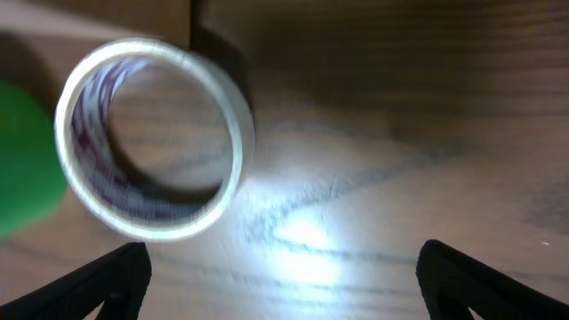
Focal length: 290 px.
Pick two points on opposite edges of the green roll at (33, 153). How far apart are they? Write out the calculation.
Actual size ≈ 6.8 cm
Edges: (33, 98), (33, 221)
Size in pixels = 221 - 98 = 123 px
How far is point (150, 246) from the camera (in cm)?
17.0
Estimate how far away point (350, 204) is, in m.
0.15
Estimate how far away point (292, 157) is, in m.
0.15
